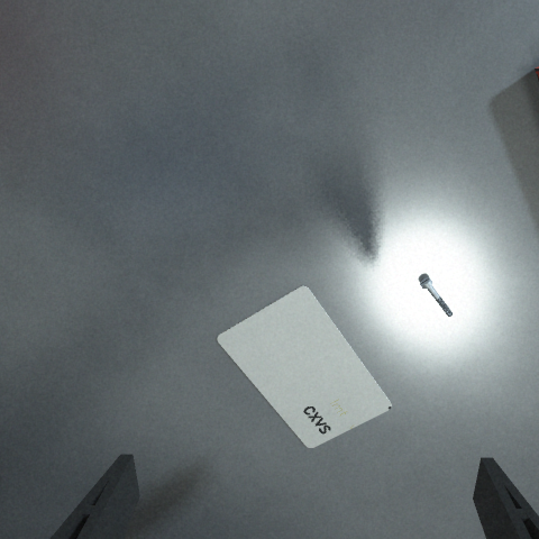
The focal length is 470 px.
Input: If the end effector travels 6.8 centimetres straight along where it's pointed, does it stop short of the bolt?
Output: yep
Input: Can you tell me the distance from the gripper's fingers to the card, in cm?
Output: That's about 9.5 centimetres.
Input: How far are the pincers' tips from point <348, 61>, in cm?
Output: 15.3 centimetres in a straight line.
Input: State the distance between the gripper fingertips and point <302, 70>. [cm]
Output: approx 14.9 centimetres
